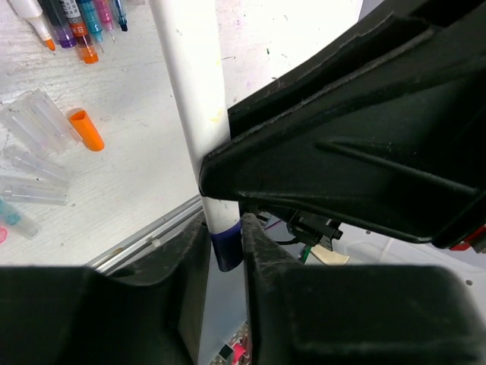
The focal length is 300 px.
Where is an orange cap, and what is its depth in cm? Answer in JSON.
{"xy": [80, 119], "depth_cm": 20.7}
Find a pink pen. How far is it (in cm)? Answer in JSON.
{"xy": [108, 17], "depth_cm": 19.4}
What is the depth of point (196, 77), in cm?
6.8
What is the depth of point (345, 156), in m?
0.083
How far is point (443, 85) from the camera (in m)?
0.072
